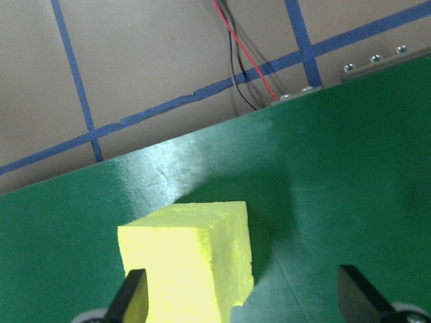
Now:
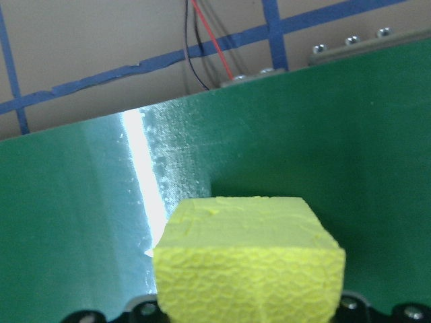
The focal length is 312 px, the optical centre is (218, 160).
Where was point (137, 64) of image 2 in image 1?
[192, 93]
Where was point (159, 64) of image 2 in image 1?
[211, 92]
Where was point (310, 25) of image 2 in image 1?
[338, 47]
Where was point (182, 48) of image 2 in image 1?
[229, 77]
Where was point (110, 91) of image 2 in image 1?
[169, 118]
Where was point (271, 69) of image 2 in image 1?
[310, 87]
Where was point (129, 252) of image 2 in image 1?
hidden
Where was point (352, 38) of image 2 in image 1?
[375, 56]
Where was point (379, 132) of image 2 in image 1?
[406, 130]
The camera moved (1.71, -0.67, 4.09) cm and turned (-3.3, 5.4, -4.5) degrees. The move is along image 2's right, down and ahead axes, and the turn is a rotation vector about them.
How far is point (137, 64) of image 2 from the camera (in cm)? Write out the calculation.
In image 1: (192, 93)
Lens distortion: small
With the camera's turn undone = (192, 93) rotated by (3.3, -5.4, 4.5) degrees = (168, 70)
Disparity in x = 168 - 137 = 31 px
Pixels from centre = 168 - 218 = -50 px
Depth = (focal length × move right - pixels from centre × move ahead) / disparity = (312 × 1.71 - (-50) × 4.09) / 31 = (533.52 - (-204.5)) / 31 = 738.02 / 31 = 23.8 cm
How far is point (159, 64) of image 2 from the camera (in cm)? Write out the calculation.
In image 1: (211, 92)
Lens distortion: small
With the camera's turn undone = (211, 92) rotated by (3.3, -5.4, 4.5) degrees = (187, 71)
Disparity in x = 187 - 159 = 28 px
Pixels from centre = 187 - 218 = -31 px
Depth = (focal length × move right - pixels from centre × move ahead) / disparity = (312 × 1.71 - (-31) × 4.09) / 28 = (533.52 - (-126.79)) / 28 = 660.31 / 28 = 23.6 cm
